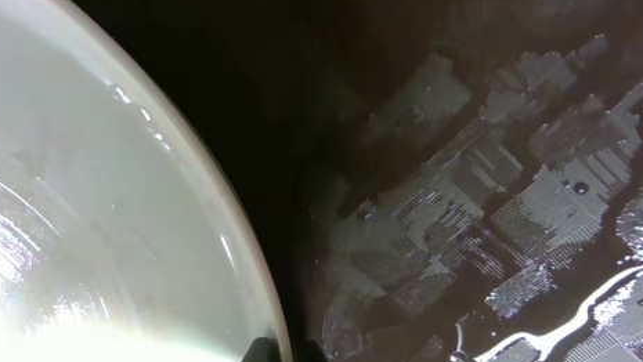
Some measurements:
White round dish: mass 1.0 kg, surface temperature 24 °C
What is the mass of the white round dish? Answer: 1.0 kg
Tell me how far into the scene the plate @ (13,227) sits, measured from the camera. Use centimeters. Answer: The camera is separated from the plate @ (13,227) by 9.5 cm.
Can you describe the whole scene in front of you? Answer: A glossy white round object, like a plate or bowl, fills the left side and reflects bright light. To its right is a dark brown, shiny surface with patchy grey, finely lined wet-looking areas and a bright streak near the lower right corner. Small dark tips, likely from the gripper, show at the bottom edge.
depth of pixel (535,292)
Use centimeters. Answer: The camera sees pixel (535,292) at a depth of 8.8 cm.
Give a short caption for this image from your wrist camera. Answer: Curved white rim beside a wet, dark surface
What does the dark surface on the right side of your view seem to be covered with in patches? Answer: A thin film of liquid, probably water
